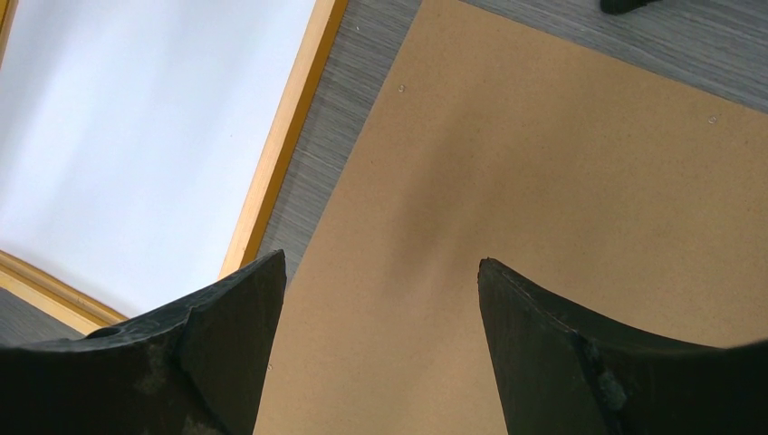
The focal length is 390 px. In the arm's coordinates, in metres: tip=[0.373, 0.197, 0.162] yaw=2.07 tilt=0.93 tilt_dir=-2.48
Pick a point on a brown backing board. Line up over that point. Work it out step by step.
Brown backing board: pixel (545, 159)
Spot straight below the gripper: (425, 247)
Offset right in the image: about 0.084 m
Offset up in the image: about 0.062 m
Image right, in the arm's axes = (cos(yaw), sin(yaw)) = (cos(2.07), sin(2.07)) = (-0.479, 0.878)
Image up, in the arm's axes = (-sin(yaw), cos(yaw)) = (-0.878, -0.479)
Move = offset right * image right + offset up * image up = 0.084 * (-0.479, 0.878) + 0.062 * (-0.878, -0.479) = (-0.095, 0.044) m
New position = tip + move = (0.373, 0.197) + (-0.095, 0.044) = (0.278, 0.241) m
Distance to move = sqrt((-0.095)^2 + 0.044^2) = 0.105 m
Already lined up (within 0.02 m)? 0.105 >= 0.02, so no
